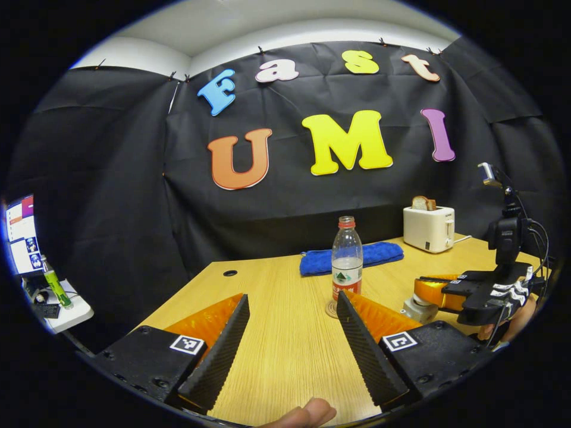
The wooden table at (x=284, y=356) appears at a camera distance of 21.6 centimeters.
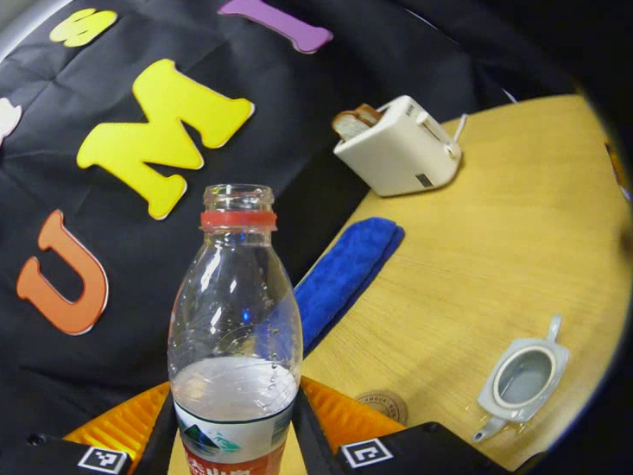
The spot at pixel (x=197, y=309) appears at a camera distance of 9.1 centimeters.
